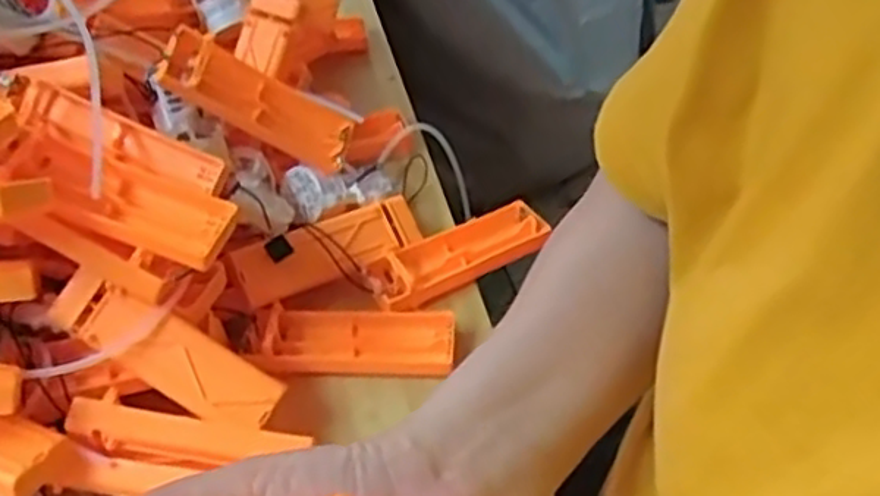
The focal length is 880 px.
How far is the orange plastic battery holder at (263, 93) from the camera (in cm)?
48.2
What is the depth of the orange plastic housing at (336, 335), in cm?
45.6
